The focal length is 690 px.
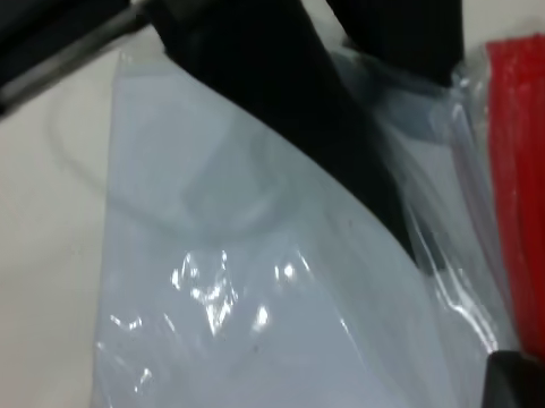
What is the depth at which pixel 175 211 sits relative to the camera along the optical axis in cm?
30.8

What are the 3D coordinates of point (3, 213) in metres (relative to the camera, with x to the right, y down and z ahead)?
(-0.129, 0.005, 0.335)

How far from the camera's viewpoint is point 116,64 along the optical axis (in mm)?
337

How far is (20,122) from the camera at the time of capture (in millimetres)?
345

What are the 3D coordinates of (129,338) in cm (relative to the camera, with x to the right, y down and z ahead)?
(-6.1, 5.8, 29.5)

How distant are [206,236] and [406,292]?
0.090 metres

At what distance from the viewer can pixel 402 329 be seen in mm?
265

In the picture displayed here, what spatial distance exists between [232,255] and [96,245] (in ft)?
0.216

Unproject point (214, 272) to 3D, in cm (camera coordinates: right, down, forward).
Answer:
(-2.5, 3.0, 29.7)

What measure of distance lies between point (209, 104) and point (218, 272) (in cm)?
7.6

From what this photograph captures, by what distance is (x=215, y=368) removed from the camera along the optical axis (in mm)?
286

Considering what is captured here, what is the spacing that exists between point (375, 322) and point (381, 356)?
1.3 centimetres

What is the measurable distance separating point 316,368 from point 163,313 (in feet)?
0.232

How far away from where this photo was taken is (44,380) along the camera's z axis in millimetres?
306

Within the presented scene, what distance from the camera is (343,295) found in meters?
0.275

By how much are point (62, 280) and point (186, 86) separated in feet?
0.345

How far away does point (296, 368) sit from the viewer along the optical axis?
27.6cm

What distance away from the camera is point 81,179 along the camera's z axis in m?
0.326
